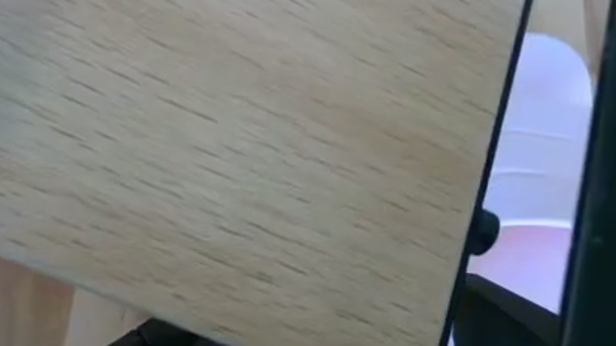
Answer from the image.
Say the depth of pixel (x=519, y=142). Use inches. 8.4 inches
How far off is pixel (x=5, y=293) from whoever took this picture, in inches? 7.2 inches
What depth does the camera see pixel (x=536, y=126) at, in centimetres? 21.7 centimetres
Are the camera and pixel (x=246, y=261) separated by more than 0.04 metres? yes
